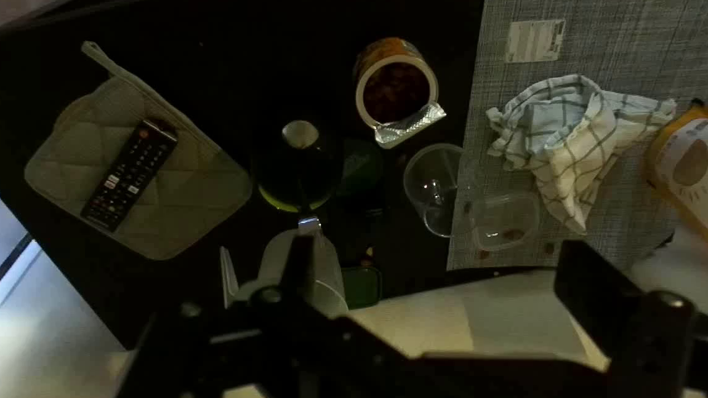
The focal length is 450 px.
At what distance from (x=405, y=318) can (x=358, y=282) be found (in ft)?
0.30

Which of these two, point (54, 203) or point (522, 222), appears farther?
point (522, 222)

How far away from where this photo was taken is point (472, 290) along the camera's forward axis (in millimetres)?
701

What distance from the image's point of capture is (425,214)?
0.62 m

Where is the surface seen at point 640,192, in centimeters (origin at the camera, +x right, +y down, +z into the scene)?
(39.2, -0.8, 62.3)

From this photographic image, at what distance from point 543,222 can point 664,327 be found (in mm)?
579

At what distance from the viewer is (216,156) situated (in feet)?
1.76

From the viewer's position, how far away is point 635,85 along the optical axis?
535 millimetres

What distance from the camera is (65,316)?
0.82 meters

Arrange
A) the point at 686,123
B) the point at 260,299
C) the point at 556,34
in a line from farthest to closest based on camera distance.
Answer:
the point at 686,123 > the point at 556,34 > the point at 260,299

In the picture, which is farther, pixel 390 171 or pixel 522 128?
pixel 390 171

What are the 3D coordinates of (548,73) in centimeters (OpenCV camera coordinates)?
(22.2, -14.3, 51.9)

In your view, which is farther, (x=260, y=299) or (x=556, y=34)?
(x=556, y=34)

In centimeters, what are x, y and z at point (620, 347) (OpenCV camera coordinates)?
(5.4, 3.0, 9.2)

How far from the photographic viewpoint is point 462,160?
0.58 m

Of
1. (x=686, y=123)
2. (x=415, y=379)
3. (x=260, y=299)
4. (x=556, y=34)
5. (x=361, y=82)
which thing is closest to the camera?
(x=415, y=379)

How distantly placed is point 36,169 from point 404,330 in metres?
0.52

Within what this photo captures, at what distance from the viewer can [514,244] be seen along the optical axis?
0.66 meters

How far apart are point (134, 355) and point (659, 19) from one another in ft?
1.95

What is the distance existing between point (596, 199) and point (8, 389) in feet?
3.11

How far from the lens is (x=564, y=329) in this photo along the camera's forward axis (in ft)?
2.04

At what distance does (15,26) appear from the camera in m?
0.46

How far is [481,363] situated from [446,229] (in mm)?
557
